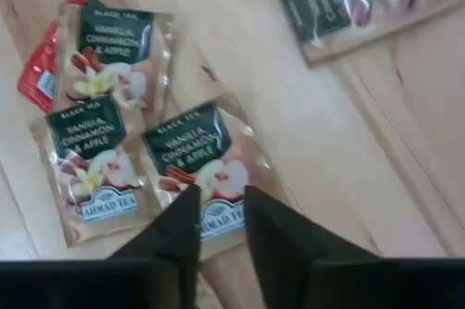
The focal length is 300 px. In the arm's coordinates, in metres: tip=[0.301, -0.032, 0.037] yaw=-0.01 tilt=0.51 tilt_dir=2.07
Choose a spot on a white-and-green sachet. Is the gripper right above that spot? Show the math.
White-and-green sachet: pixel (215, 199)
Going straight down, the gripper lands at: (238, 187)
Offset right in the picture ≈ -0.012 m
Offset up in the picture ≈ -0.006 m
Picture right, in the arm's axes = (cos(yaw), sin(yaw)) = (cos(-0.01), sin(-0.01)) = (1.000, -0.010)
Picture up, in the arm's axes = (-sin(yaw), cos(yaw)) = (0.010, 1.000)
Move = offset right × picture right + offset up × picture up = -0.012 × (1.000, -0.010) + (-0.006) × (0.010, 1.000) = (-0.012, -0.006) m
Target = tip + move = (0.301, -0.032) + (-0.012, -0.006) = (0.289, -0.038) m
Distance to move = √((-0.012)² + (-0.006)²) = 0.013 m
Lined up (within 0.02 m)? 0.013 < 0.02, so yes
